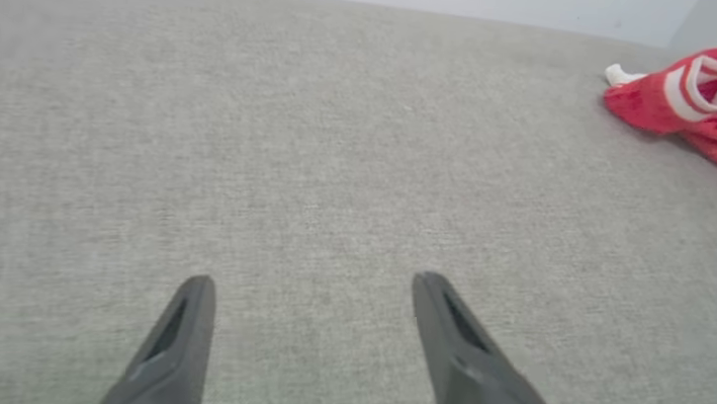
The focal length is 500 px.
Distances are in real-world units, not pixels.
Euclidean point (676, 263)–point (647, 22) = 24.3 inches.
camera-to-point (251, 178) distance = 8.5 inches.
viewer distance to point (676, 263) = 9.7 inches.
